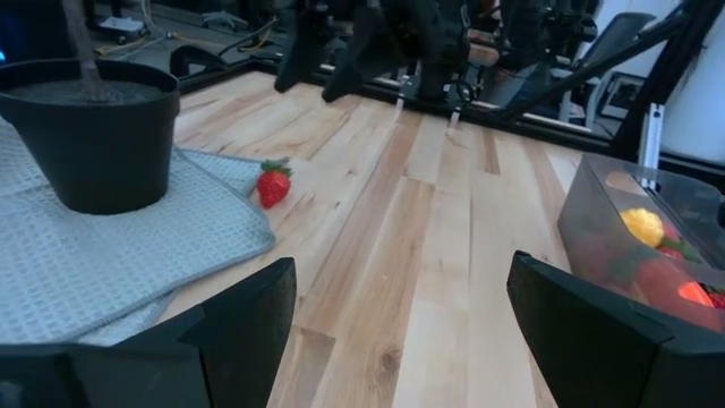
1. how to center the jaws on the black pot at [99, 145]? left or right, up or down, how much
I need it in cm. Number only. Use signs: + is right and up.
-20.7, 0.7
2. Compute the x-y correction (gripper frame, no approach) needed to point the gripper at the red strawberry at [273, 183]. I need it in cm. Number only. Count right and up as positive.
-10.4, -4.7
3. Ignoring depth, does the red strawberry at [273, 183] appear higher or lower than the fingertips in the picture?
higher
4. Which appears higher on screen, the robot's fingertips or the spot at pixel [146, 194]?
the spot at pixel [146, 194]
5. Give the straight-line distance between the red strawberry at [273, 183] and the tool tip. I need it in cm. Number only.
28.1
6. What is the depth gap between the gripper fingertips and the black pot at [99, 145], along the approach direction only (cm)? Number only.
16.9
